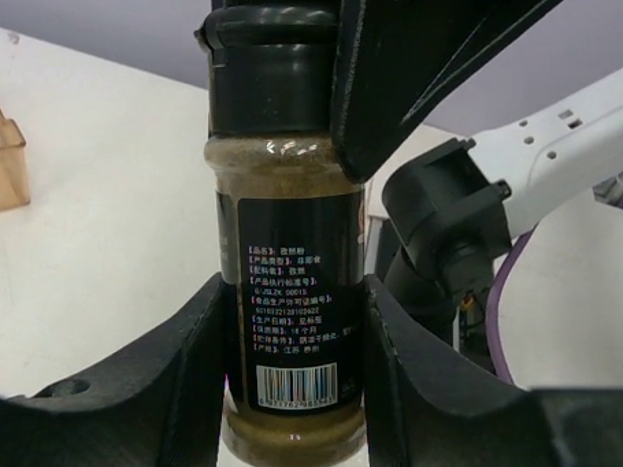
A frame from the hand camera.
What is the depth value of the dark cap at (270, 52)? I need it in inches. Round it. 4in, roughly.
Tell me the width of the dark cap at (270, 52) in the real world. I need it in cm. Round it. Probably around 3cm.
